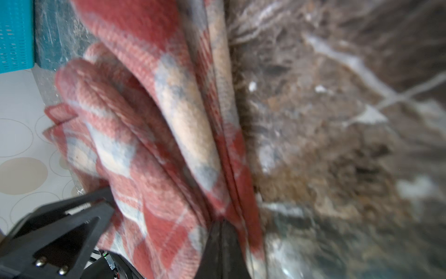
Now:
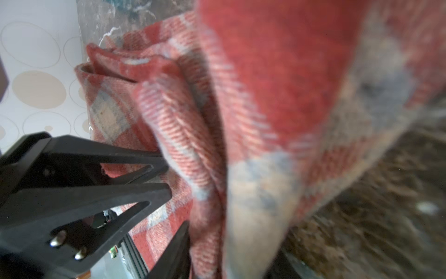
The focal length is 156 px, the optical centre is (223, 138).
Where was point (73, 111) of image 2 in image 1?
[58, 183]
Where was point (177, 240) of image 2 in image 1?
on the gripper
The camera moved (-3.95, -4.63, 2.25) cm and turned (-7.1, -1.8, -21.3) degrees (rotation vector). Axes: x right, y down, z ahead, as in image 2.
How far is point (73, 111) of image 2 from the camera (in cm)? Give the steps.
In image 1: (58, 183)
Lens distortion: small
With the camera's turn undone = (58, 183) rotated by (7.1, 1.8, 21.3) degrees = (67, 103)
Parallax in y = 103 − 111 = -8 px, too small to triangulate
Depth by eye ≈ 53.3 cm
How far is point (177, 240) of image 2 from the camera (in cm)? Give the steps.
In image 1: it moves with the camera, so can't triangulate
Depth by eye ≈ 7.4 cm
